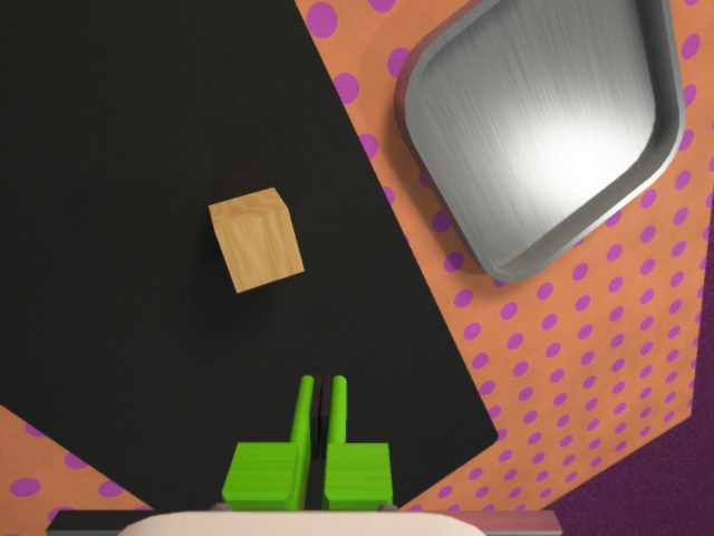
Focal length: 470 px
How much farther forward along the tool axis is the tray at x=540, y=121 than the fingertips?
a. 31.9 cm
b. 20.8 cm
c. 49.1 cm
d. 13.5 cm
b

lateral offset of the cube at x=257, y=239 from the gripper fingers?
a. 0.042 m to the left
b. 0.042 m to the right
a

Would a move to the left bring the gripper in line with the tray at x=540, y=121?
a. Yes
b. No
b

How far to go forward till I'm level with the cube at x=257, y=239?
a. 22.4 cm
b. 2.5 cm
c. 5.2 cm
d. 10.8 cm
d

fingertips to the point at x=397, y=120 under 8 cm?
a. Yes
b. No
b

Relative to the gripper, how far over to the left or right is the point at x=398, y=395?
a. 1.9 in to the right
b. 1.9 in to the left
a

